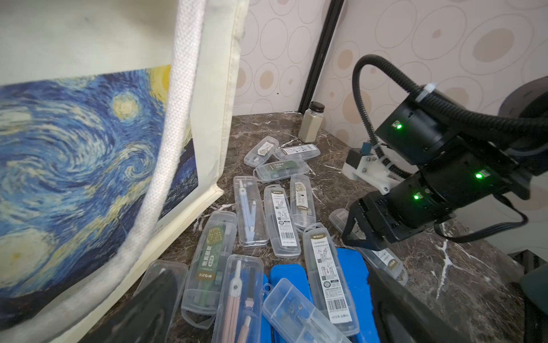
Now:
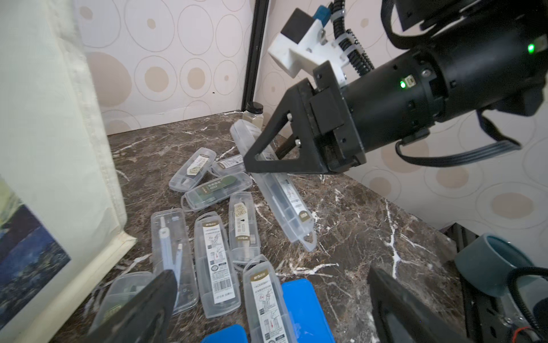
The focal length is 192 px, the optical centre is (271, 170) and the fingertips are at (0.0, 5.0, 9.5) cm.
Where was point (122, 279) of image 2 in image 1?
[216, 214]
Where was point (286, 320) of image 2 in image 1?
[339, 271]
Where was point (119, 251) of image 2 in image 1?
[213, 196]
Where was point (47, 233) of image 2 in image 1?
[195, 162]
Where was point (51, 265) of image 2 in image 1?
[192, 184]
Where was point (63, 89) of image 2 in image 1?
[224, 70]
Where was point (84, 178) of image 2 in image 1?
[213, 133]
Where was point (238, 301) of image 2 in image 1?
[299, 250]
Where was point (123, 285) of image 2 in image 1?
[217, 218]
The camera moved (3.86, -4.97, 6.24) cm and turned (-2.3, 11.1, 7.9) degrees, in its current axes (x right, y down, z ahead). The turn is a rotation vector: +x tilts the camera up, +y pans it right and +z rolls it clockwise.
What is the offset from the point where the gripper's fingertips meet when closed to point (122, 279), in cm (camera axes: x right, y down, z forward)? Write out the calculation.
Match in image 1: (216, 214)
Lens distortion: small
With the camera's turn undone = (216, 214) rotated by (2.3, -11.1, -7.9) degrees = (180, 219)
Parallax in y = 219 - 279 = -60 px
Pixels from centre = 219 - 170 = 49 px
Depth = (focal length * move down - pixels from centre * move ahead) / parallax = (192 * (-4.97) - 49 * 6.24) / (-60) = (-954.24 - 305.76) / (-60) = -1260 / (-60) = 21.0 cm
Right of the camera ≈ -16.4 cm
Down from the camera ≈ 11.2 cm
Offset = (right, down, depth) - fingertips = (-16.4, 11.2, 21.0) - (0.0, 5.0, 9.5) = (-16.4, 6.2, 11.5) cm
If I closed now, would that point be between the fingertips? no
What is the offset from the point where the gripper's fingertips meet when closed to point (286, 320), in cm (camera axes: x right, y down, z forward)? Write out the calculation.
Match in image 1: (339, 271)
Lens distortion: small
With the camera's turn undone = (339, 271) rotated by (2.3, -11.1, -7.9) degrees = (310, 249)
Parallax in y = 249 - 320 = -71 px
Pixels from centre = 249 - 170 = 79 px
Depth = (focal length * move down - pixels from centre * move ahead) / parallax = (192 * (-4.97) - 79 * 6.24) / (-71) = (-954.24 - 492.96) / (-71) = -1447.2 / (-71) = 20.4 cm
Right of the camera ≈ 1.5 cm
Down from the camera ≈ 14.9 cm
Offset = (right, down, depth) - fingertips = (1.5, 14.9, 20.4) - (0.0, 5.0, 9.5) = (1.5, 9.9, 10.9) cm
If I closed now, would that point be between the fingertips? no
